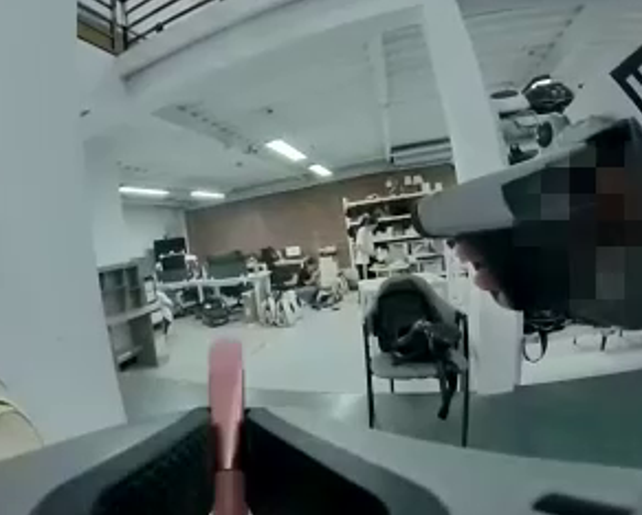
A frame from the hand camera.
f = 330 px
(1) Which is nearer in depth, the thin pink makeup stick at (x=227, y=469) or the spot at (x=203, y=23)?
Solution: From the camera's viewpoint, the closer of the thin pink makeup stick at (x=227, y=469) and the spot at (x=203, y=23) is the thin pink makeup stick at (x=227, y=469).
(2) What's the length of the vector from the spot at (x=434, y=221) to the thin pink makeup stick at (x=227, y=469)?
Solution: A straight line from the spot at (x=434, y=221) to the thin pink makeup stick at (x=227, y=469) would be 162 mm long.
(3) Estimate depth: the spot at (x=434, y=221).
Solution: Looking through the camera, the spot at (x=434, y=221) is about 194 mm away.
